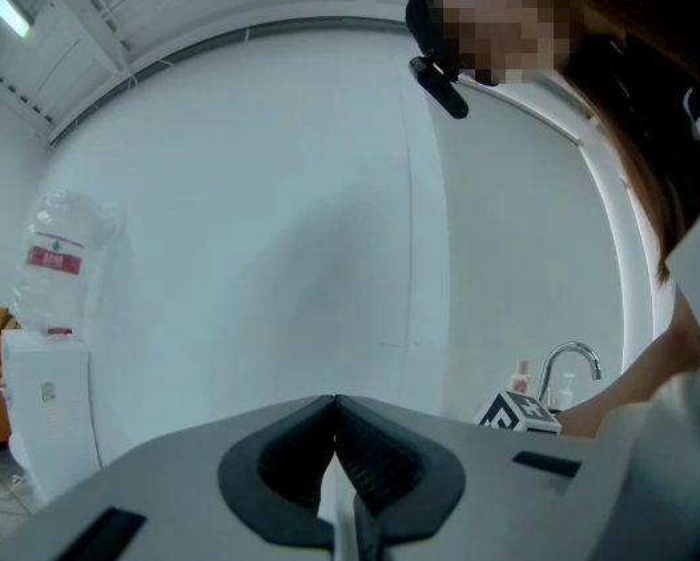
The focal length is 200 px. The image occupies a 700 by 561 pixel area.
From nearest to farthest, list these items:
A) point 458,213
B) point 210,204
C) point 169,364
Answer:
point 169,364 → point 210,204 → point 458,213

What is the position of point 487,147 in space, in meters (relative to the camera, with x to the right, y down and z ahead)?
(0.564, -0.551, 0.672)

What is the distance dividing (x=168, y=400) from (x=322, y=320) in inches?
18.52

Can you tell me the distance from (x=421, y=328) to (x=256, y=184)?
57.1cm

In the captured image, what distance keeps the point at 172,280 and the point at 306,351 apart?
0.394m

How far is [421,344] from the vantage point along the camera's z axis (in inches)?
18.49

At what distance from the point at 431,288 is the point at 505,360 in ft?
1.008

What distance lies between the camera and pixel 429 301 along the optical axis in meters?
0.489

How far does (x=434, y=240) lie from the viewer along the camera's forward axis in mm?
527

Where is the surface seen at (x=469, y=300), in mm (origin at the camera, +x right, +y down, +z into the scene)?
(351, 53, 549)

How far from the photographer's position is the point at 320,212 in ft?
1.655

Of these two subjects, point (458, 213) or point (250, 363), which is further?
point (458, 213)

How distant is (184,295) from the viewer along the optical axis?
0.408m

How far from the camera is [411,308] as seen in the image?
0.478 m

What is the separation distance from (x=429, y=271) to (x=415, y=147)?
1.386ft

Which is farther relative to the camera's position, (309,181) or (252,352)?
(309,181)

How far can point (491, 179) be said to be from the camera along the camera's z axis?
24.64 inches

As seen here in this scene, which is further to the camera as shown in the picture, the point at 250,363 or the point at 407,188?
the point at 407,188

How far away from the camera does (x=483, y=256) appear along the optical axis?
569 millimetres

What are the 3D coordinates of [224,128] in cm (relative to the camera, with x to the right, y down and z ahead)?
(-39.8, -51.2, 51.2)

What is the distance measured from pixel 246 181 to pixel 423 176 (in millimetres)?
509

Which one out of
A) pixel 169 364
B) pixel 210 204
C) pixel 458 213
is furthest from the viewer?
pixel 458 213

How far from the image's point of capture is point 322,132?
1.880 ft
